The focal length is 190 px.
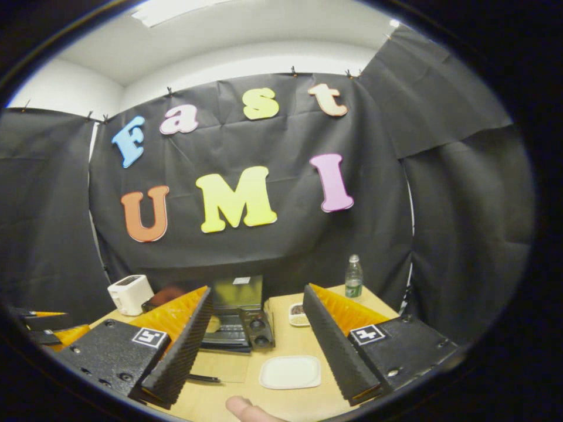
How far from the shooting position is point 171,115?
0.859m

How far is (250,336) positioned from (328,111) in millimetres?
1204

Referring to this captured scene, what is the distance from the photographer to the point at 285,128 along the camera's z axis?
3.024ft

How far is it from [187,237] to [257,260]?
0.360 meters

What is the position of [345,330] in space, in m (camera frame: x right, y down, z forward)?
(0.038, 0.071, 0.077)

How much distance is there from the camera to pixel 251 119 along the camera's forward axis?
36.32 inches

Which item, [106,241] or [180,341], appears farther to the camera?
[106,241]

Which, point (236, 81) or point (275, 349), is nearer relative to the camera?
point (275, 349)

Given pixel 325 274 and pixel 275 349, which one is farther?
pixel 325 274

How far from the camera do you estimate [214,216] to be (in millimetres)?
845

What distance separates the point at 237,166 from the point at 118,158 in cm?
79.2

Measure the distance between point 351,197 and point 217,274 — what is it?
2.496 feet

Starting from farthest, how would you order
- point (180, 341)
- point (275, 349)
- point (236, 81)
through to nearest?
1. point (236, 81)
2. point (275, 349)
3. point (180, 341)

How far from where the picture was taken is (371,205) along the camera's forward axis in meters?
0.873

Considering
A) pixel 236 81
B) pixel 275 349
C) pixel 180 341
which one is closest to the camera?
pixel 180 341

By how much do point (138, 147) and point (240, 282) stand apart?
1.023 metres

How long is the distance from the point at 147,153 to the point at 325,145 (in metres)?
0.987

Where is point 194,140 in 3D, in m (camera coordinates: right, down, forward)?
(-0.453, -0.436, 0.870)

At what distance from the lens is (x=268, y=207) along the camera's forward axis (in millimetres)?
867

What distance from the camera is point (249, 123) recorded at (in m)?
0.912

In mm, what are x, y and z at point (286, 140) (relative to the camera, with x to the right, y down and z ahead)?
(36, -413, 913)

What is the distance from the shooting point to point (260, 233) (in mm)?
845

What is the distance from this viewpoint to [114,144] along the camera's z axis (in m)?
0.786
